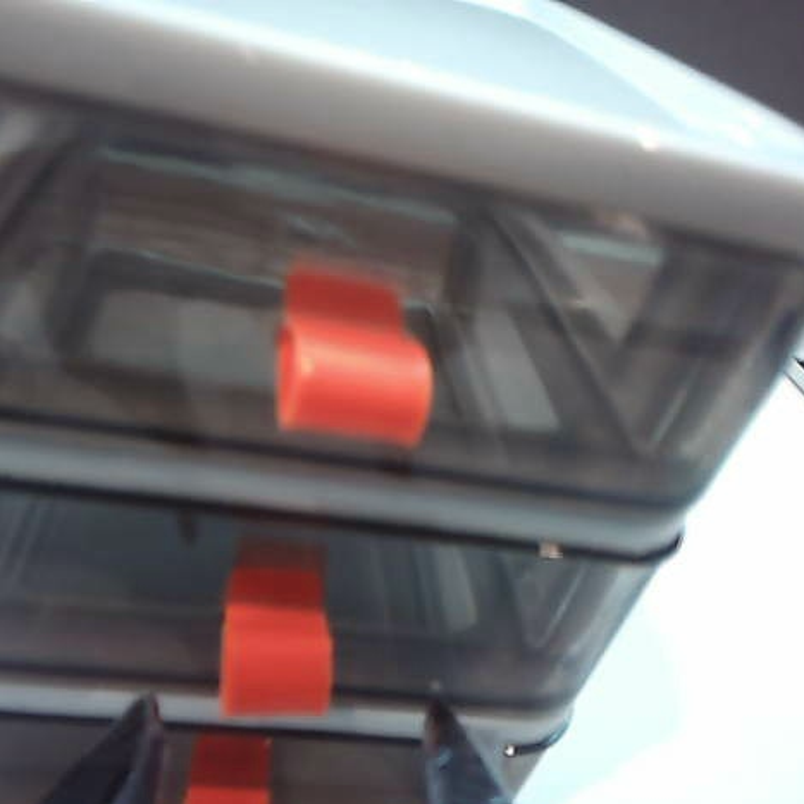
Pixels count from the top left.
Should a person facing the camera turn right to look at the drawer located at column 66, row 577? Yes
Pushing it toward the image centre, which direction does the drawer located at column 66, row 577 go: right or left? Right
